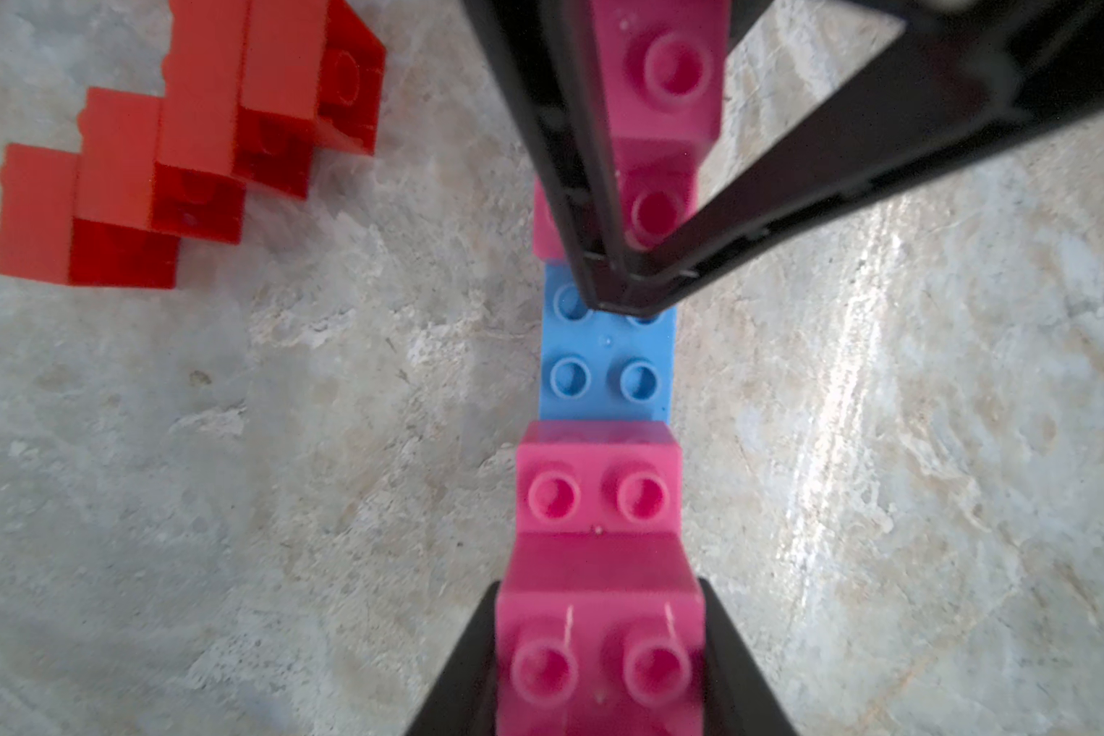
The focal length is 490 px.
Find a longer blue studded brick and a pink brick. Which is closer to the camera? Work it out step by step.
Longer blue studded brick: at (606, 355), depth ≈ 10.9 cm
Pink brick: at (602, 606), depth ≈ 7.3 cm
Comparison: 7.3 < 10.9
Closer: pink brick
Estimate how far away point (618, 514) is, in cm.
8.9
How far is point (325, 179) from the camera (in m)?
0.152
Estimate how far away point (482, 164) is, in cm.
15.1
